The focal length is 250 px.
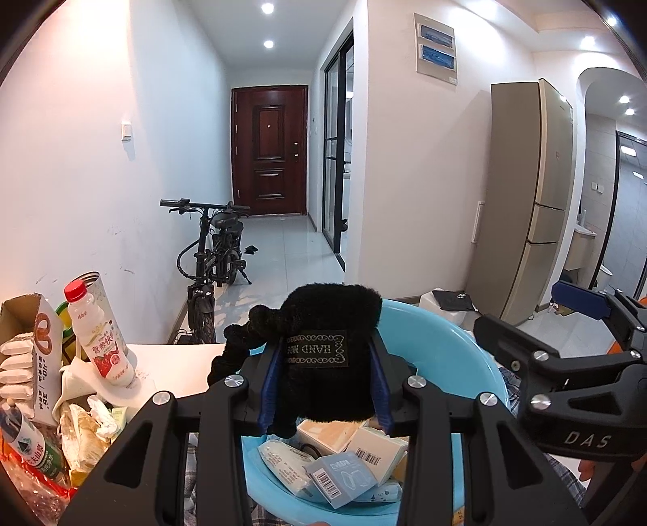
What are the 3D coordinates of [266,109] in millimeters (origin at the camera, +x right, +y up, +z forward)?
(-831, 2407, 3095)

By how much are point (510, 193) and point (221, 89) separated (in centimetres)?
324.9

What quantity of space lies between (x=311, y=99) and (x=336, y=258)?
2.439m

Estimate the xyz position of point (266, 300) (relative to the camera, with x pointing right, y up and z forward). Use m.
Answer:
(-0.416, -0.226, 1.824)

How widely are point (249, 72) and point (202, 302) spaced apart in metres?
3.535

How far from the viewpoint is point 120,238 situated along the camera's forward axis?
0.849 meters

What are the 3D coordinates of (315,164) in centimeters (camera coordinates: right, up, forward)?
(-9.4, 144.8, 316.4)

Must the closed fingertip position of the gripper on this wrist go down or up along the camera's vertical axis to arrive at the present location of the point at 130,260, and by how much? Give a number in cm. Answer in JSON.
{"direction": "up", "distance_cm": 8.2}

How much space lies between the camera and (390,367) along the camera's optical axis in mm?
86

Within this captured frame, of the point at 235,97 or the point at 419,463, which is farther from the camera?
the point at 235,97

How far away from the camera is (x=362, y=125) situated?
4.077 feet

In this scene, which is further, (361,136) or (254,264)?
(254,264)

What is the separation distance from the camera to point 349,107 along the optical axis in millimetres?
1994

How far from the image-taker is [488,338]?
10.0cm

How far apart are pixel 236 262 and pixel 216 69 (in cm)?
234.7

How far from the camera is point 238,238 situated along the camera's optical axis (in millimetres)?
1862

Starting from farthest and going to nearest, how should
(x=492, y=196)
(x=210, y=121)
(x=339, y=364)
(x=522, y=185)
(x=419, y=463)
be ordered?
(x=210, y=121) → (x=492, y=196) → (x=522, y=185) → (x=339, y=364) → (x=419, y=463)

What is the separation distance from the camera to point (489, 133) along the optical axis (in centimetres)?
126.2

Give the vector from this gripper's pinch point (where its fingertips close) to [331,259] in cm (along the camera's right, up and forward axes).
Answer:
(9.8, 15.1, 238.6)

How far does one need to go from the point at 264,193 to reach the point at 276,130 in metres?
1.011

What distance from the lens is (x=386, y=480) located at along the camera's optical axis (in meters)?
0.176

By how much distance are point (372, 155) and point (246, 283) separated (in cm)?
141.8

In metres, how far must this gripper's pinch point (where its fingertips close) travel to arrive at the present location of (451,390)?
0.240

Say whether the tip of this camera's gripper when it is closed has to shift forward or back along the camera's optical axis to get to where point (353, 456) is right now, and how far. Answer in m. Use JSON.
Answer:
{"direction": "forward", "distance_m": 0.049}

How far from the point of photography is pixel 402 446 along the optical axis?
0.188 meters

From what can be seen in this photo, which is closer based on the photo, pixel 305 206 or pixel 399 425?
pixel 399 425

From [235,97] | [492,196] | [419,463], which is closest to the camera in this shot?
[419,463]
